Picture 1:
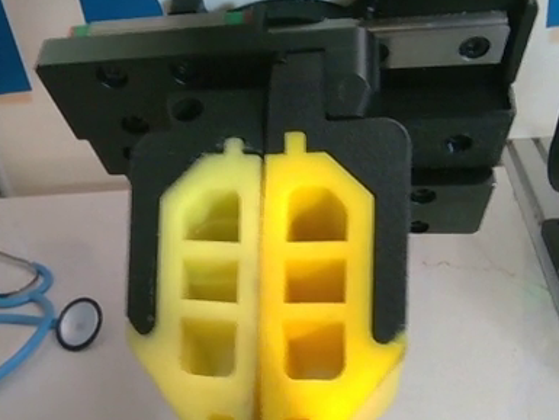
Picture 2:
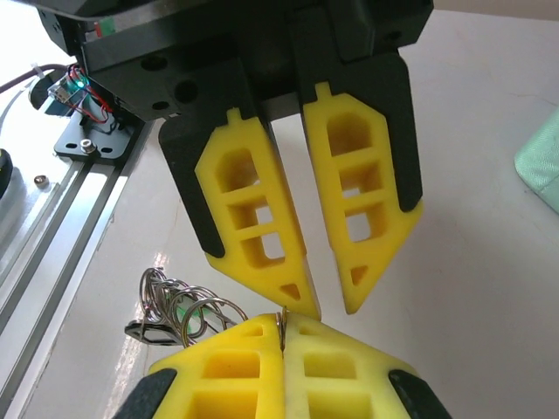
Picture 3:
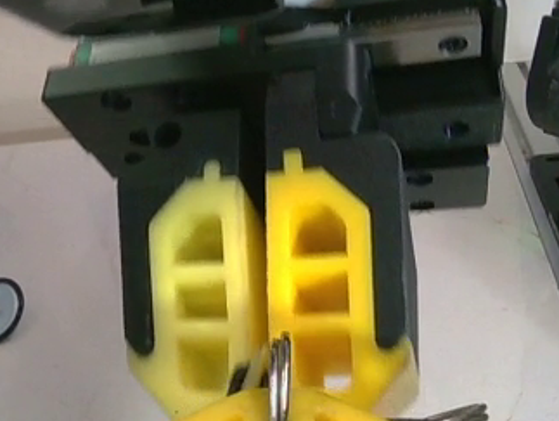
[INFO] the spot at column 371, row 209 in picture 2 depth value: 3.8in.
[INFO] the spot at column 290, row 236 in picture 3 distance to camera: 5.0in.
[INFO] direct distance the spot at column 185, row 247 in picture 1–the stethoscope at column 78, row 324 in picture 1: 16.0in.
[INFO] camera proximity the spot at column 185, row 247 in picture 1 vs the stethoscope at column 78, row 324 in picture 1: The spot at column 185, row 247 in picture 1.
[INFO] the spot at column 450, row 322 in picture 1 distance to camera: 16.5in.
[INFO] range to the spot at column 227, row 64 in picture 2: 3.5in.
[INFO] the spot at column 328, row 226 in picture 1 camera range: 4.2in.
